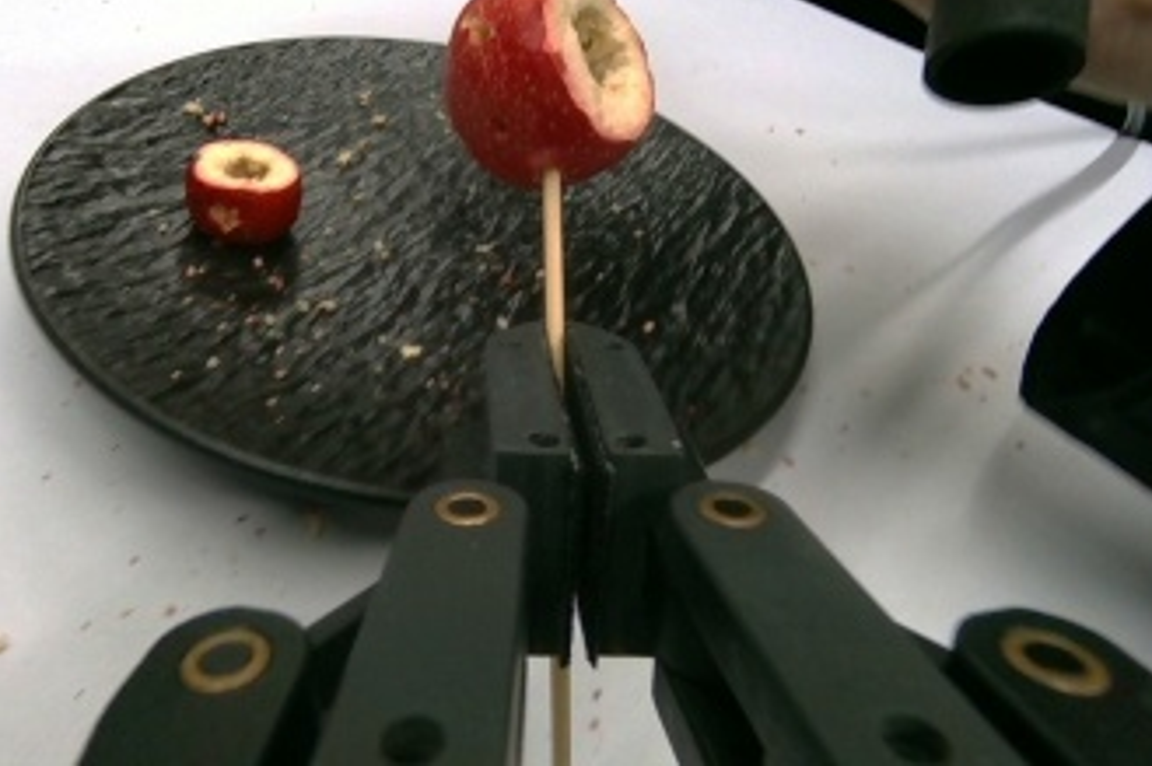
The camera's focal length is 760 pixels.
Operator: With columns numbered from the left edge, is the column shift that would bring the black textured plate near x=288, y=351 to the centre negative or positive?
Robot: positive
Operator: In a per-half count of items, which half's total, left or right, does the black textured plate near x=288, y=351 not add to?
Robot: right
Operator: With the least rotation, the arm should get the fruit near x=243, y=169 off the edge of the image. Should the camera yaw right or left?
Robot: right
